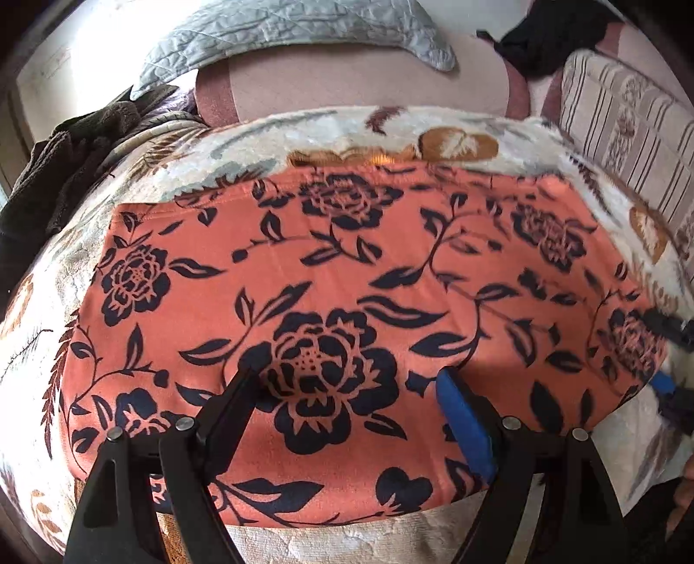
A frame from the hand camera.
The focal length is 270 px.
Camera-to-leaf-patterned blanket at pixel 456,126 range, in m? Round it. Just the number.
0.35

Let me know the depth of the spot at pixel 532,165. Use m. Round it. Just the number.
0.28

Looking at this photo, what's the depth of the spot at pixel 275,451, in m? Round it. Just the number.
0.10

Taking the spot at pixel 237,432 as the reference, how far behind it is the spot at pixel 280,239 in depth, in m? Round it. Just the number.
0.08

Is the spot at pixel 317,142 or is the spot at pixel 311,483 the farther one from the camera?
spot at pixel 317,142

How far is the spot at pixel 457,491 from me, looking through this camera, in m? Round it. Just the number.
0.08

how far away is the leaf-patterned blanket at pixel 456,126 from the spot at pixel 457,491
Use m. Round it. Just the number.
0.47

